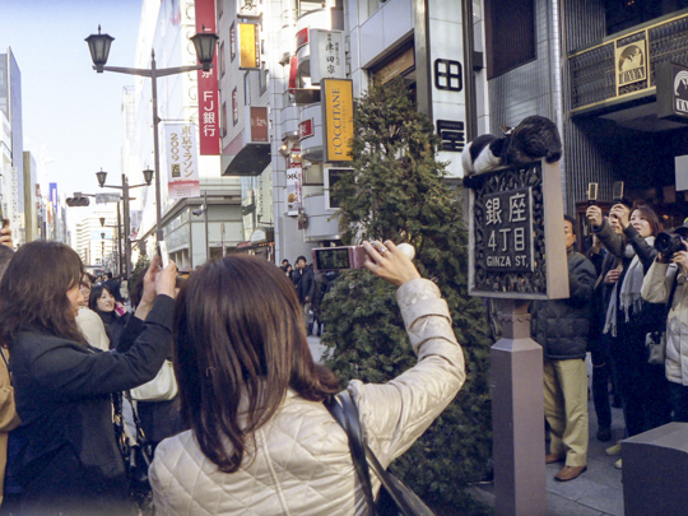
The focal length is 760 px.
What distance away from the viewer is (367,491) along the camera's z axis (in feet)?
5.67

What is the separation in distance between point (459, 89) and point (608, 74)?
9.89ft

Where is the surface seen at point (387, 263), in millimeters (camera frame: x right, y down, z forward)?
(123, 14, 2102)

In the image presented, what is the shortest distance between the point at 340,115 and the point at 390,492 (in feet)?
64.8

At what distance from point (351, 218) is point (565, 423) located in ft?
8.13

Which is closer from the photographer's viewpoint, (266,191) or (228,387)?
(228,387)

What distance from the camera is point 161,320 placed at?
272cm

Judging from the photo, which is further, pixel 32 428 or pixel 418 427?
pixel 32 428

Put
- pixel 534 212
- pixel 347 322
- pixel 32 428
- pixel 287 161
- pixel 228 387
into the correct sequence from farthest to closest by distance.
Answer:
pixel 287 161 → pixel 347 322 → pixel 534 212 → pixel 32 428 → pixel 228 387

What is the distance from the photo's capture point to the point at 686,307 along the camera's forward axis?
484 cm

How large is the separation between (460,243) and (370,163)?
781 millimetres

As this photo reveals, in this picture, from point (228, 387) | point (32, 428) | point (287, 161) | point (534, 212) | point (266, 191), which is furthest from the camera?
point (266, 191)

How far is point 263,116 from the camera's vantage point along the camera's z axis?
36.1m

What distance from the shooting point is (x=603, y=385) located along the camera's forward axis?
264 inches

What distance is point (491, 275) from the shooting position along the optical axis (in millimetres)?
4212

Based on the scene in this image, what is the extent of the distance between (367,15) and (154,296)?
67.7 feet

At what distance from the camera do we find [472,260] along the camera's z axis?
437 centimetres

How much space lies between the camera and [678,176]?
36.2 feet

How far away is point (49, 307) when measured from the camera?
2826 millimetres

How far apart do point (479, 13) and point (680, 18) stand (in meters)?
4.76

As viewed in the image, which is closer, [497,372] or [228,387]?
[228,387]

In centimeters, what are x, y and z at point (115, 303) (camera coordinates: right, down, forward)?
(-190, 38, 656)

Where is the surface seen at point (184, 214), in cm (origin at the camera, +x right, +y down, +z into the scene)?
(-1535, -419, 7522)
